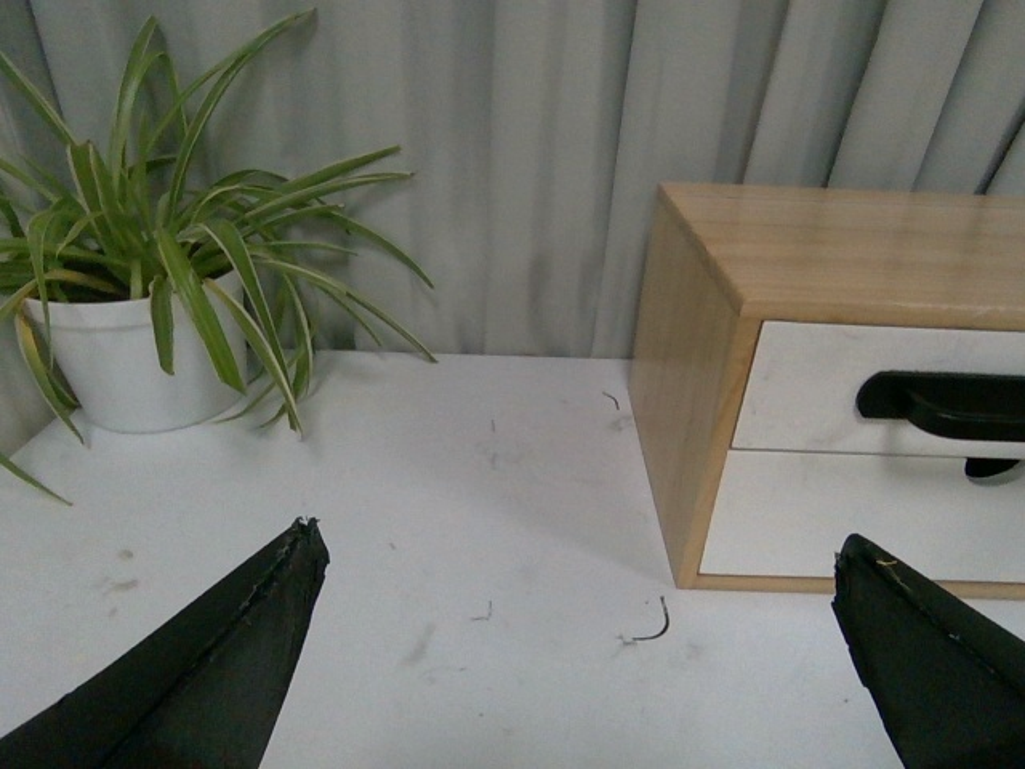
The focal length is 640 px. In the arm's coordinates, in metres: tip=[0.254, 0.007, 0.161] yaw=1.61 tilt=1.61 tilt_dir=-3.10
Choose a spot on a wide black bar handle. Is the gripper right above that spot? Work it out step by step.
Wide black bar handle: at (969, 407)
Going straight down, the gripper lands: below the image
Offset right in the image ≈ 0.231 m
Offset up in the image ≈ 0.205 m
Image right, in the arm's axes = (cos(yaw), sin(yaw)) = (cos(1.61), sin(1.61)) = (-0.039, 0.999)
Image up, in the arm's axes = (-sin(yaw), cos(yaw)) = (-0.999, -0.039)
Move = offset right * image right + offset up * image up = 0.231 * (-0.039, 0.999) + 0.205 * (-0.999, -0.039) = (-0.214, 0.223) m
New position = tip + move = (0.254, 0.007) + (-0.214, 0.223) = (0.040, 0.230) m
Distance to move = sqrt((-0.214)^2 + 0.223^2) = 0.309 m
Lined up (within 0.02 m)? 0.309 >= 0.02, so no
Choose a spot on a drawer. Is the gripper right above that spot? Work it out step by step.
Drawer: at (809, 369)
Going straight down, the gripper lands: below the image
Offset right in the image ≈ 0.153 m
Offset up in the image ≈ 0.225 m
Image right, in the arm's axes = (cos(yaw), sin(yaw)) = (cos(1.61), sin(1.61)) = (-0.039, 0.999)
Image up, in the arm's axes = (-sin(yaw), cos(yaw)) = (-0.999, -0.039)
Move = offset right * image right + offset up * image up = 0.153 * (-0.039, 0.999) + 0.225 * (-0.999, -0.039) = (-0.231, 0.144) m
New position = tip + move = (0.254, 0.007) + (-0.231, 0.144) = (0.023, 0.151) m
Distance to move = sqrt((-0.231)^2 + 0.144^2) = 0.272 m
Lined up (within 0.02 m)? 0.272 >= 0.02, so no
